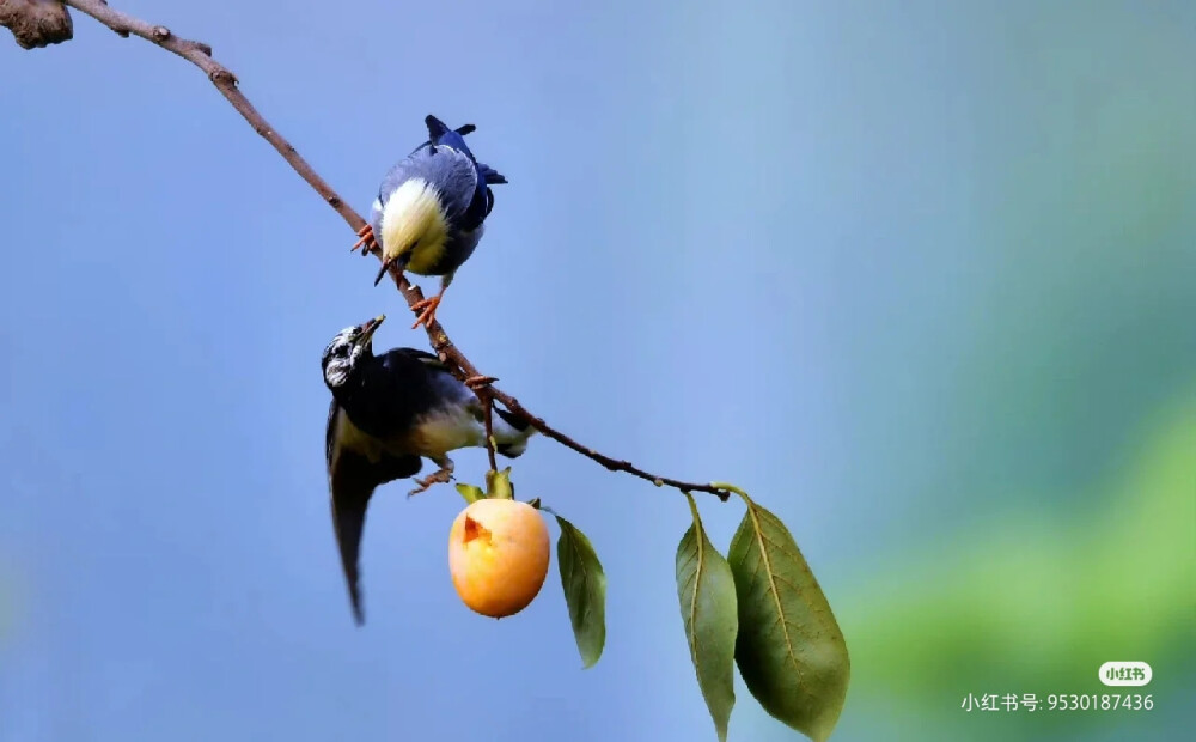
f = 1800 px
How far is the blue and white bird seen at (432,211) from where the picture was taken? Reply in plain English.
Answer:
About 103.1 centimetres.
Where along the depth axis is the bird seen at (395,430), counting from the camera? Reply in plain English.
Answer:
I'd estimate 94.7 centimetres.
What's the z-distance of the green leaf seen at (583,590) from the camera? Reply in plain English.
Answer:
About 92.0 centimetres from the camera.
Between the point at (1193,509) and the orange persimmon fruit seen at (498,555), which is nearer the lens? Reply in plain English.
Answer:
The orange persimmon fruit seen at (498,555).
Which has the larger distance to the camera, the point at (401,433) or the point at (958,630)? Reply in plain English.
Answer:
the point at (958,630)
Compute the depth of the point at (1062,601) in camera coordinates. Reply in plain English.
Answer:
I'd say 128.5 centimetres.
